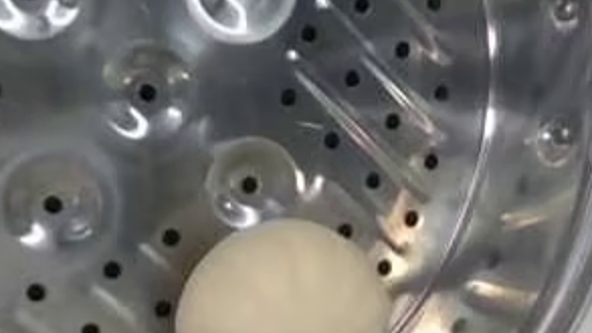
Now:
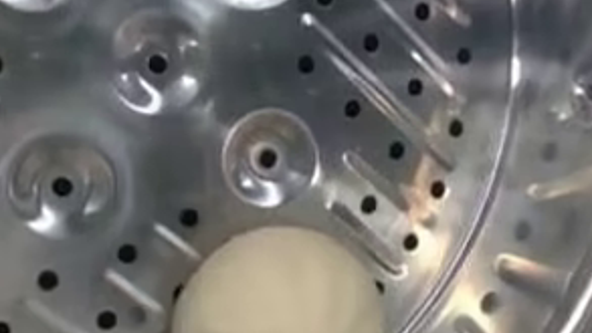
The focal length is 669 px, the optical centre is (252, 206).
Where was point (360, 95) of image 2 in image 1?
[340, 128]
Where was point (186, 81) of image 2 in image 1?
[174, 109]
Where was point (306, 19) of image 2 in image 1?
[290, 54]
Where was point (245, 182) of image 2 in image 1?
[227, 206]
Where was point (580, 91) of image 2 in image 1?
[547, 136]
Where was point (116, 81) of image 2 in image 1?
[107, 108]
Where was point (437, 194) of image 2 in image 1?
[411, 224]
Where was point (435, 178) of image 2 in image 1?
[409, 209]
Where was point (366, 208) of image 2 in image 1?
[343, 234]
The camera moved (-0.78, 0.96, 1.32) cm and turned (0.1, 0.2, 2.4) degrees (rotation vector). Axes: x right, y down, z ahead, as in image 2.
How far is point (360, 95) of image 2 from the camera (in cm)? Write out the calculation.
Same point in image 1: (340, 128)
Lens distortion: small
Without the rotation = (340, 128) rotated by (-0.1, -0.2, -2.4) degrees = (334, 126)
Parallax in y = 126 - 95 = 31 px
Pixels from centre = 126 - 206 = -80 px
Depth = (focal length · move down - pixels from centre · move ahead) / parallax = (669 · 0.96 - (-80) · 1.32) / 31 = (642.24 - (-105.6)) / 31 = 747.84 / 31 = 24.1 cm
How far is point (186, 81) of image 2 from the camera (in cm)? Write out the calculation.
Same point in image 1: (174, 109)
Lens distortion: small
Without the rotation = (174, 109) rotated by (-0.1, -0.2, -2.4) degrees = (168, 114)
Parallax in y = 114 - 81 = 33 px
Pixels from centre = 114 - 206 = -92 px
Depth = (focal length · move down - pixels from centre · move ahead) / parallax = (669 · 0.96 - (-92) · 1.32) / 33 = (642.24 - (-121.44)) / 33 = 763.68 / 33 = 23.1 cm
